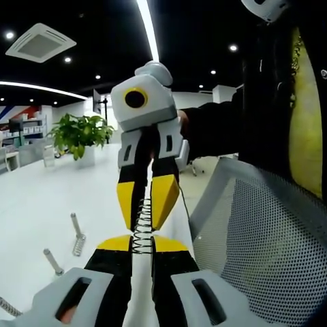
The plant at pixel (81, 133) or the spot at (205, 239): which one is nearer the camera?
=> spot at (205, 239)
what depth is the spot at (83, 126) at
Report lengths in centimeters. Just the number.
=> 67.3
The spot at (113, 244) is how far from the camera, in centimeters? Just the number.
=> 8.1
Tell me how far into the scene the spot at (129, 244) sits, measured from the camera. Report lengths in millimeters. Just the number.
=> 83
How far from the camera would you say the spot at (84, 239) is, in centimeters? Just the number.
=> 22.9
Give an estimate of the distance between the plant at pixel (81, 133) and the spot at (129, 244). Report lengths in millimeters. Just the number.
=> 745
